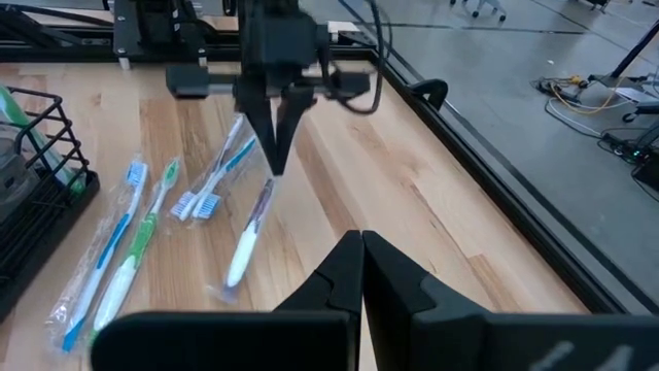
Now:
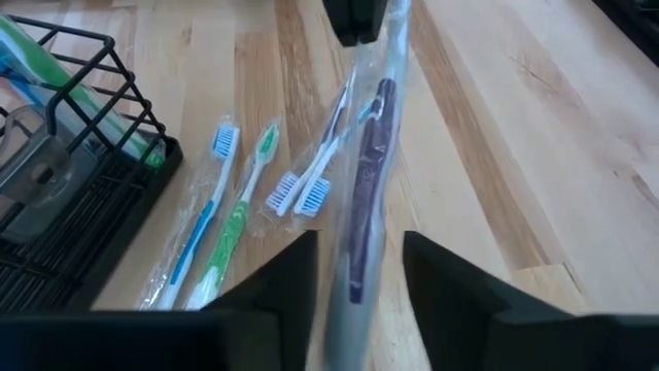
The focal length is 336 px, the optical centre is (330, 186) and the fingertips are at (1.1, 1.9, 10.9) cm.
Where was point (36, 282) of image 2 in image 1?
out of view
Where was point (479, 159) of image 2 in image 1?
[320, 179]
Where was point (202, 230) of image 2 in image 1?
[120, 233]
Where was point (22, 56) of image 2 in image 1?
[3, 106]
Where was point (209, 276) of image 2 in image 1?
[128, 261]
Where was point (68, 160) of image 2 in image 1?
[25, 172]
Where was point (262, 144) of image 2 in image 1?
[167, 173]
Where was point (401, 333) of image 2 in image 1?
[271, 285]
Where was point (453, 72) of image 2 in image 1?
[305, 127]
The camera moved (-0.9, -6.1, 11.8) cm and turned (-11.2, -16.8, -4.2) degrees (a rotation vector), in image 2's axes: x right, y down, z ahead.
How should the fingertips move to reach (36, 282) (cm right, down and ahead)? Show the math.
Match in image 1: out of view, so can't triangulate
Depth by eye ≈ 18.1 cm
Right of the camera ≈ -16.0 cm
Down from the camera ≈ 5.2 cm
Offset = (right, down, depth) - fingertips = (-16.0, 5.2, 18.1) - (1.1, 1.9, 10.9) = (-17.1, 3.3, 7.2) cm
Between the fingers? no
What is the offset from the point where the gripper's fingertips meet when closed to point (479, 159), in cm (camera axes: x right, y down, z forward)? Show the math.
Match in image 1: (320, 179)
Lens distortion: small
Without the rotation = (320, 179) rotated by (11.2, 16.8, 4.2) degrees = (425, 113)
Disparity in x = 425 - 479 = -54 px
Pixels from centre = 425 - 330 = 95 px
Depth = (focal length × move right - pixels from centre × move ahead) / disparity = (336 × (-0.9) - 95 × 11.8) / (-54) = (-302.4 - 1121) / (-54) = -1423.4 / (-54) = 26.4 cm
Right of the camera = (x - centre x) × depth / focal length = (479 - 330) × 26.4 / 336 = 11.7 cm
Down from the camera = (y - centre y) × depth / focal length = (159 - 186) × 26.4 / 336 = -2.1 cm
Offset = (right, down, depth) - fingertips = (11.7, -2.1, 26.4) - (1.1, 1.9, 10.9) = (10.6, -4.0, 15.5) cm
Between the fingers? no
